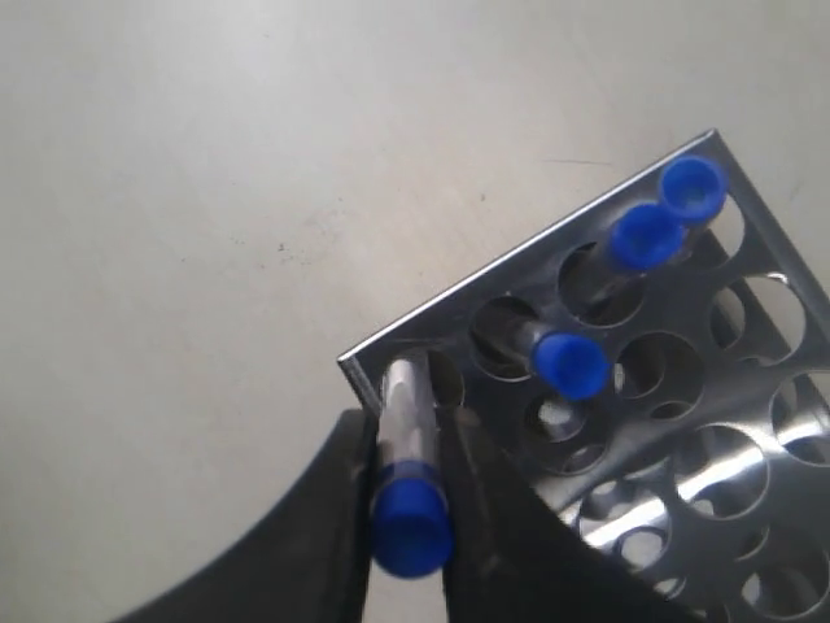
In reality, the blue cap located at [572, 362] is 15 millimetres wide.
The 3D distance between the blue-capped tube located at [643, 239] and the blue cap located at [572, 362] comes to 28 millimetres.
